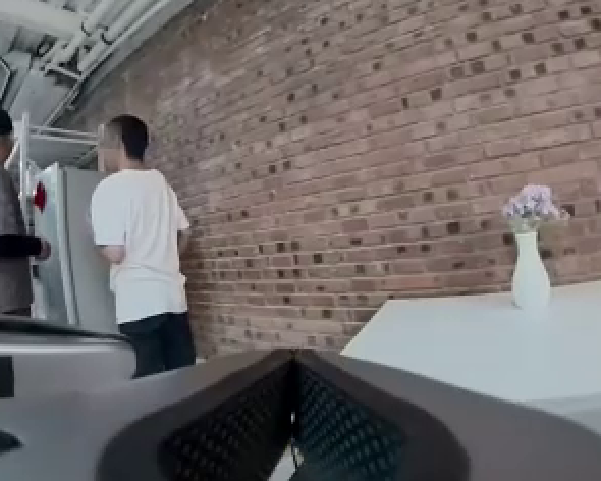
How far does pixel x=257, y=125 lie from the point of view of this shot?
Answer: The camera is separated from pixel x=257, y=125 by 1.33 meters.
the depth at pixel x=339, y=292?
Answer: Measured from the camera, pixel x=339, y=292 is 1.22 meters away.
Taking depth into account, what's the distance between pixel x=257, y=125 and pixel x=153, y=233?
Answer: The vector from pixel x=257, y=125 to pixel x=153, y=233 has a length of 0.66 meters.
